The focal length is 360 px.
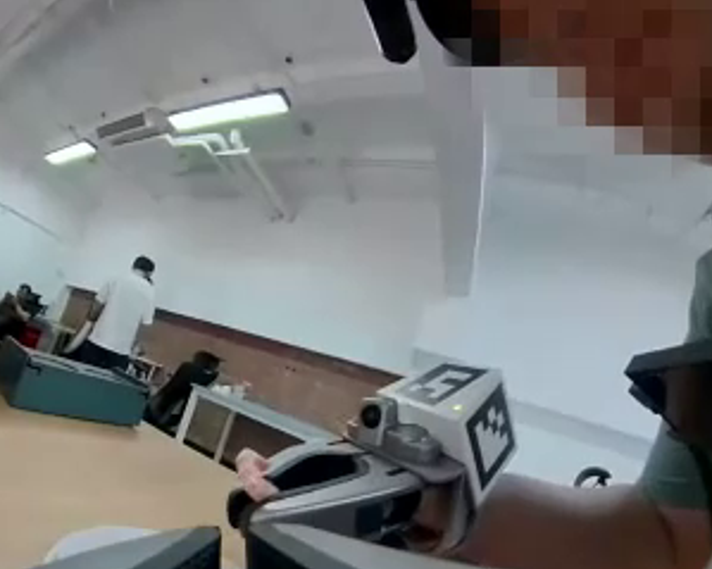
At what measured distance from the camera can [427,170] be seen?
3466 millimetres

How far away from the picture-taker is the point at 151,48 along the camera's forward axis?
2752 millimetres

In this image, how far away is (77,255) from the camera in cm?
489.9

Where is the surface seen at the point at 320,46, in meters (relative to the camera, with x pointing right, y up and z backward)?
(-0.165, 1.856, -2.658)

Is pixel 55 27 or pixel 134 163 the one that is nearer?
pixel 55 27

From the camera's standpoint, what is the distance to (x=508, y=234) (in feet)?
10.865

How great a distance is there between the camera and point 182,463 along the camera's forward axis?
0.463 m

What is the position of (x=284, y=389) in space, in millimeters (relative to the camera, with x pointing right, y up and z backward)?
(-661, -1021, -3374)

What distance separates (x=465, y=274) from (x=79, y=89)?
4479mm

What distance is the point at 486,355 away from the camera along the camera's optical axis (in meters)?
2.963

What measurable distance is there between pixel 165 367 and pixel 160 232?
1.983 meters

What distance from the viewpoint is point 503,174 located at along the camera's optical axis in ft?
10.173

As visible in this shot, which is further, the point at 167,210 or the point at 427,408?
the point at 167,210

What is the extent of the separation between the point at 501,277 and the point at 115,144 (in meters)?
3.944

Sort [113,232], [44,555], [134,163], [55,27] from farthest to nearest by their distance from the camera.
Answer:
[113,232] → [134,163] → [55,27] → [44,555]

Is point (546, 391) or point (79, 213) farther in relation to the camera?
point (79, 213)

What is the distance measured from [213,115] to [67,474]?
3.075m

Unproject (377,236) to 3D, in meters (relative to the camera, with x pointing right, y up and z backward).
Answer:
(0.217, 0.468, -3.702)

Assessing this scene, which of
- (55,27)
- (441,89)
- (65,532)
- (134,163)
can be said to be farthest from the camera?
(134,163)

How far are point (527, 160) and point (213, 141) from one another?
2656mm

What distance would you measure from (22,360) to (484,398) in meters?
0.538

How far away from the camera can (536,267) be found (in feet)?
10.340

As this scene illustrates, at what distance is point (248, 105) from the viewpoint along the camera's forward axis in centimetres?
260.0
